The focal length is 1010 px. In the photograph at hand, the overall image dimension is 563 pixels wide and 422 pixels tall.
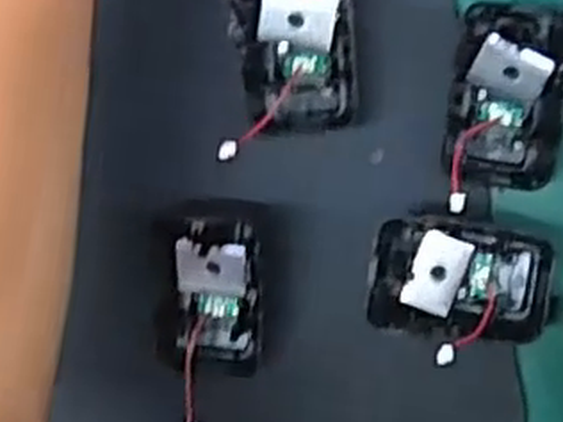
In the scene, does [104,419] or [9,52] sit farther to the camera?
[104,419]

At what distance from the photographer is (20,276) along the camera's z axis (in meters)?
0.31

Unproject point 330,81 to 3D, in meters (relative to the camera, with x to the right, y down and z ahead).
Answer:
(0.019, -0.050, 0.383)

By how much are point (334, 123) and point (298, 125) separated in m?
0.01

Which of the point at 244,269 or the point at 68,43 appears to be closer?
the point at 68,43

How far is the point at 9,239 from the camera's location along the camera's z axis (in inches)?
11.88

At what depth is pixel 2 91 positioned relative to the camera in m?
0.30

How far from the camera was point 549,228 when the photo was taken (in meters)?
0.39

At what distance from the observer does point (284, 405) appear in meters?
0.40

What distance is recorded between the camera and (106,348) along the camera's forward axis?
1.278 feet

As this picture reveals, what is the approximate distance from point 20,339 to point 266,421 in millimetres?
127

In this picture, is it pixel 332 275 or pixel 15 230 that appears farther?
pixel 332 275

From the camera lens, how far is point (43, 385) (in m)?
0.33

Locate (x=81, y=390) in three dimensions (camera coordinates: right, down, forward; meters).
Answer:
(-0.074, 0.067, 0.388)

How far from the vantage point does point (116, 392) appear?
392 millimetres

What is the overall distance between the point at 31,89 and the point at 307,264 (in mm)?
136

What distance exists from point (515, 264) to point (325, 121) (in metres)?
0.09

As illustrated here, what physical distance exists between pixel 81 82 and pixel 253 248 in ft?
0.32

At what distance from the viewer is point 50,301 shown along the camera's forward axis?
0.32 metres

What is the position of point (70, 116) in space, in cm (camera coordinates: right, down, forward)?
(-6.5, -2.9, 32.1)

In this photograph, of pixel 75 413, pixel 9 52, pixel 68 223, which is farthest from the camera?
pixel 75 413

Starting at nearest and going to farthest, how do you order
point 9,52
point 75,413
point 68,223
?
point 9,52
point 68,223
point 75,413
